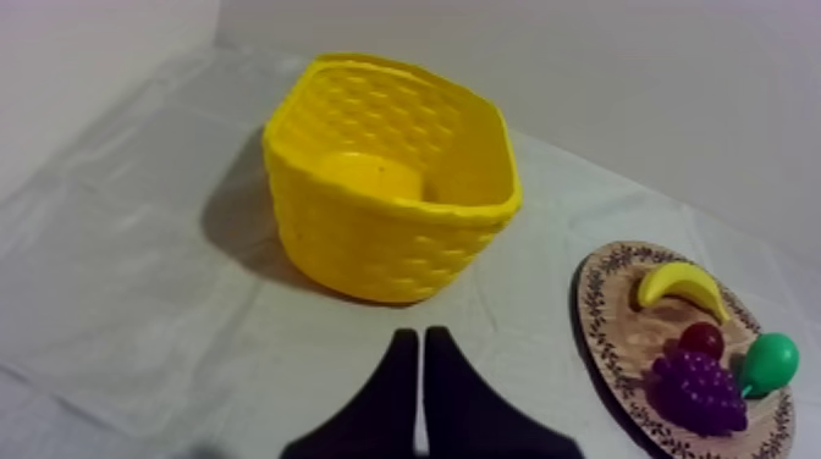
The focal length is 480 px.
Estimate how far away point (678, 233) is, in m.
0.603
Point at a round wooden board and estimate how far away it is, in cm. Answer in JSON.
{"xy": [628, 333], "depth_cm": 41.0}
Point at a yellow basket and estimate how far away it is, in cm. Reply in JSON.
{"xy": [391, 166], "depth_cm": 50.5}
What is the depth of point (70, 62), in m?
0.381
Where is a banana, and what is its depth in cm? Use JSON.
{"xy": [679, 280], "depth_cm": 45.0}
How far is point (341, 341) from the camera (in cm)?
33.4
